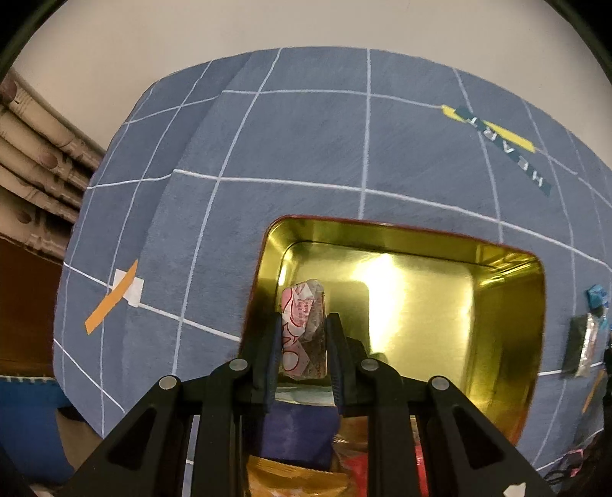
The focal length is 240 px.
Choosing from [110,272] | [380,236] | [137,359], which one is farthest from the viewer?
[110,272]

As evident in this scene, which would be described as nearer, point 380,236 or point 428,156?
point 380,236

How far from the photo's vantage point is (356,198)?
17.0cm

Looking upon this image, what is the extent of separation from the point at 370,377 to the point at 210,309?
0.13 m

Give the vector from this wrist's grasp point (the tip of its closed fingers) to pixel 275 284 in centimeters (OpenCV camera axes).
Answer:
(-1.8, -2.0, 0.9)

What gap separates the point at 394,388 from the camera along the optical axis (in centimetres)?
6.2

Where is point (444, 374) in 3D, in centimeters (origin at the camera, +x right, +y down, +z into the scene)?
(9.7, 7.9, 12.9)

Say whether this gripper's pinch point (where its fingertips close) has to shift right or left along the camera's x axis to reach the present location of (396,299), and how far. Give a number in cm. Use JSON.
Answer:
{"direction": "right", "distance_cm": 6.1}

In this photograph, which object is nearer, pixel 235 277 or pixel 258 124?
pixel 235 277

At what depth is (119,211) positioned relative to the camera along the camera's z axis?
21.1 cm

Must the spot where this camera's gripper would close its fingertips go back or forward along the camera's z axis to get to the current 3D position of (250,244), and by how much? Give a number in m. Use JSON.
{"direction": "forward", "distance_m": 0.043}

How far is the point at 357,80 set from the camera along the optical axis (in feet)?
0.67

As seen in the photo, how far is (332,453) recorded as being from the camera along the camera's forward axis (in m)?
0.11

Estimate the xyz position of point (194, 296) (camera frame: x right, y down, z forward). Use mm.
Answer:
(-87, 29, 169)

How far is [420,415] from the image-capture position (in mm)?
61

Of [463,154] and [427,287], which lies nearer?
[427,287]

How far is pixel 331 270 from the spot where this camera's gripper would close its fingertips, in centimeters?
4.3

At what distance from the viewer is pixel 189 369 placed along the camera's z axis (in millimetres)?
154

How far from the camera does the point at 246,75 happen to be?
232mm

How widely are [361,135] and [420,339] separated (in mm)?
172

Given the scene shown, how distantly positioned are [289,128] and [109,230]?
0.770ft

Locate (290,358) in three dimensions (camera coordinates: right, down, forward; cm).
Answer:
(-0.7, 5.0, 11.2)

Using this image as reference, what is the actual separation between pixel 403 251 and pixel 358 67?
0.773ft

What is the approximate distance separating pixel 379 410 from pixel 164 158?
0.29 metres

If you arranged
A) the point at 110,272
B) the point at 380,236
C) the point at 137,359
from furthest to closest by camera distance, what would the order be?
the point at 110,272, the point at 137,359, the point at 380,236

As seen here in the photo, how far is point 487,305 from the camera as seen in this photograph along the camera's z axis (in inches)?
5.27

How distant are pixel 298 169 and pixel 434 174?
114 millimetres
